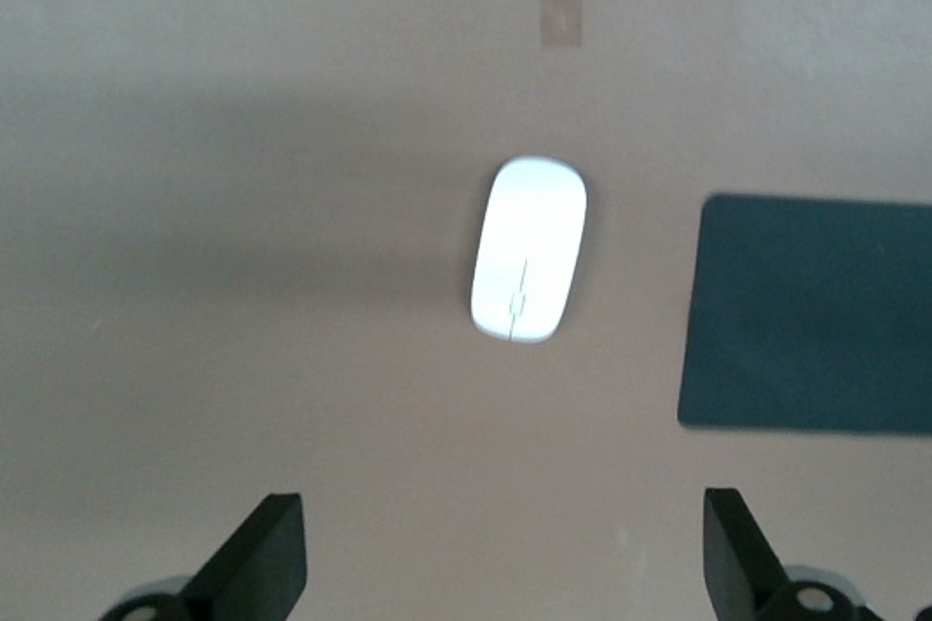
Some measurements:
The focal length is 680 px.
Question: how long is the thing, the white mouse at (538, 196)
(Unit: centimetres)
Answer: about 11.5 cm

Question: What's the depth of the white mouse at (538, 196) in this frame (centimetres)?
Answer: about 40.1 cm

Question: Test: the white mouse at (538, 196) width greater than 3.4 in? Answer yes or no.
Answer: no

